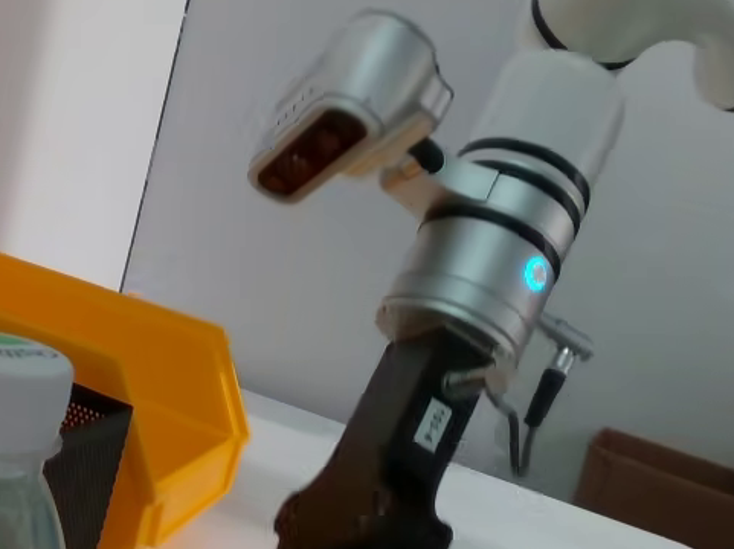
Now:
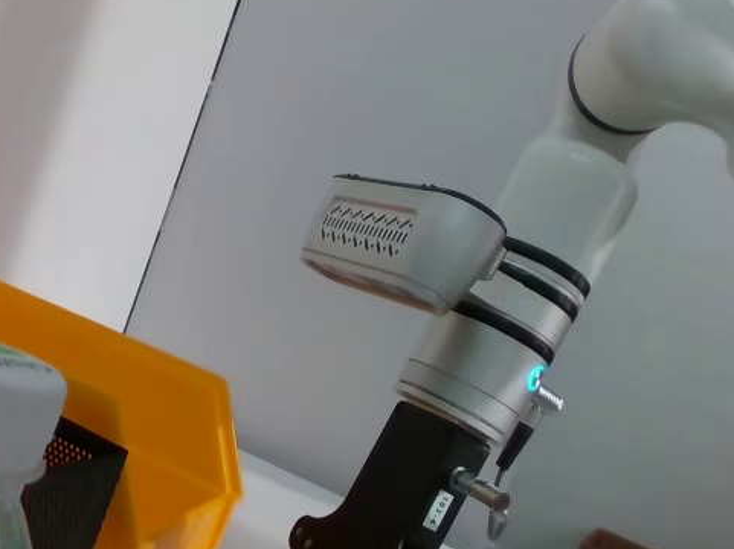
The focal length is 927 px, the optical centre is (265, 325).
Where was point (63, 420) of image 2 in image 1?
[73, 391]
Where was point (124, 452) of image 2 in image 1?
[130, 408]
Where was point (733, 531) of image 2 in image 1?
out of view
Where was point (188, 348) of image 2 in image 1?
[185, 296]
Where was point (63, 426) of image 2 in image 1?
[74, 395]
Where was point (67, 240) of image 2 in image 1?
[56, 202]
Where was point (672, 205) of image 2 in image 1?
[656, 102]
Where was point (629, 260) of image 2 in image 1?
[617, 162]
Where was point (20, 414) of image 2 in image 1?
[34, 399]
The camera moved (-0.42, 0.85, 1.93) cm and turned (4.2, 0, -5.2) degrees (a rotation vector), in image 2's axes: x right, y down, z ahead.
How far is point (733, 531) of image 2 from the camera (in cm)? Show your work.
In image 1: out of view, so can't triangulate
Depth: about 259.4 cm
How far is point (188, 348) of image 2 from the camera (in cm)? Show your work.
In image 1: (185, 296)
Lens distortion: small
Without the rotation = (185, 296) rotated by (-4.2, 0, 5.2) degrees = (185, 357)
Shift in y = 357 - 348 = 9 px, too small to triangulate
Depth: about 92.3 cm
